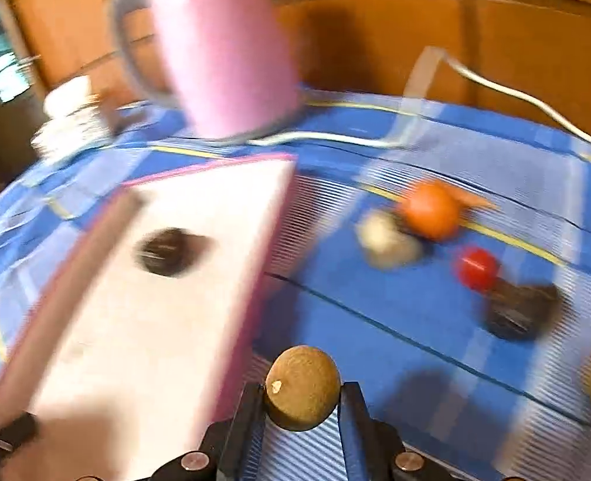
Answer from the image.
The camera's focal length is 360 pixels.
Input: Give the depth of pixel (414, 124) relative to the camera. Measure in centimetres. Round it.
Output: 36
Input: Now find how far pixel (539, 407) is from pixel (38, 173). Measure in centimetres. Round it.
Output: 97
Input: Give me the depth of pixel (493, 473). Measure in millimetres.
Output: 120
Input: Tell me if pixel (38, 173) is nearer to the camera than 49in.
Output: yes
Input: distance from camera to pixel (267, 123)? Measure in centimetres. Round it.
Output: 40
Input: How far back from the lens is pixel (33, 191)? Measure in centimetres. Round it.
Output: 59
